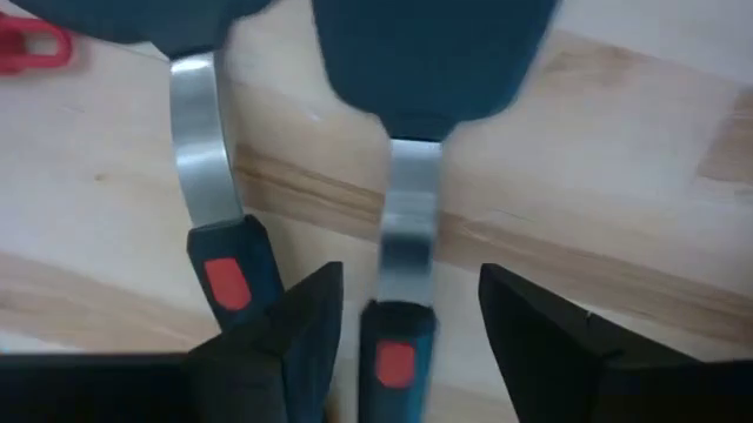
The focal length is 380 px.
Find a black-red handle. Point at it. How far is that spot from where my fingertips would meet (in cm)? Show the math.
Where the fingertips would meet: at (414, 278), depth ~ 10.9 cm
Black-red handle: at (231, 254), depth ~ 12.3 cm
Ahead = object depth - fingertip depth = 12.3 - 10.9 = 1.4 cm
Right of the fingertips ~ -5.7 cm
Down from the fingertips ~ -0.5 cm
Straight-line distance = sqrt(ahead**2 + right**2 + down**2) = sqrt(1.4**2 + (-5.7)**2 + (-0.5)**2) = 5.9 cm
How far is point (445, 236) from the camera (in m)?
0.146
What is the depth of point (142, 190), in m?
0.148
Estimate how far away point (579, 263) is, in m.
0.146
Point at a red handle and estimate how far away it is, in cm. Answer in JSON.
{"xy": [59, 58], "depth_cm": 13.2}
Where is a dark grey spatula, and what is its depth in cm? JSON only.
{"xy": [427, 58], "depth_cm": 12.2}
